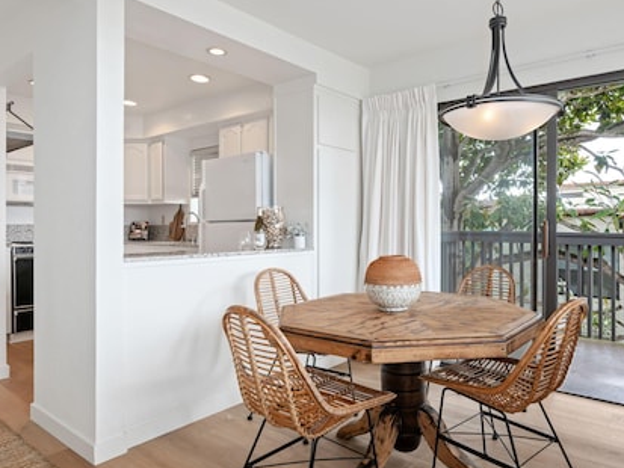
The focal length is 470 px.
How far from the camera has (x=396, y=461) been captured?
225 centimetres

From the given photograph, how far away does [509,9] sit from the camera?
2.91m

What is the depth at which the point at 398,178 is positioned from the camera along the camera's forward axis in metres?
3.75

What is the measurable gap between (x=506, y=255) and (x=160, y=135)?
4075mm

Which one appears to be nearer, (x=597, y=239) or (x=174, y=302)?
(x=174, y=302)

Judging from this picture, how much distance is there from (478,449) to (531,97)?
5.58ft

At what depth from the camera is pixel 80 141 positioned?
2429 mm

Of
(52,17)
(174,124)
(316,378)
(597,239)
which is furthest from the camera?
(174,124)

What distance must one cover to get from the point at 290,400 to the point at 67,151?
1815 mm

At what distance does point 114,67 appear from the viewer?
7.81 ft

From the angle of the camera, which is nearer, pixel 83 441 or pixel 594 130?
pixel 83 441

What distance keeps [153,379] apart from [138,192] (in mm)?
3702

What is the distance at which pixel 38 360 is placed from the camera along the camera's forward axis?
110 inches

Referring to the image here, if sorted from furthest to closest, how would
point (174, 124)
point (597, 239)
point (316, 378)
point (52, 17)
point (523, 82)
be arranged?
1. point (174, 124)
2. point (597, 239)
3. point (523, 82)
4. point (52, 17)
5. point (316, 378)

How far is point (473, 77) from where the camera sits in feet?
11.2

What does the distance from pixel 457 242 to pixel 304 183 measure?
4.30 feet

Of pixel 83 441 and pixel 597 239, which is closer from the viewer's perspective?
pixel 83 441

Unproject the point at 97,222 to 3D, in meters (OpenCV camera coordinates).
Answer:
(-1.03, -0.06, 2.33)

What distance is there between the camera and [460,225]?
3722 millimetres

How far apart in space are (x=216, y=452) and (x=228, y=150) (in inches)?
123

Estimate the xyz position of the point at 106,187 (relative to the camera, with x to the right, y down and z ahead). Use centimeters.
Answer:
(-100, -23, 236)

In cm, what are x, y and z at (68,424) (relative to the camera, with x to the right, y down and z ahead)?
(-126, 99, 254)

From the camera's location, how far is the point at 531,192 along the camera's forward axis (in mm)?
3259
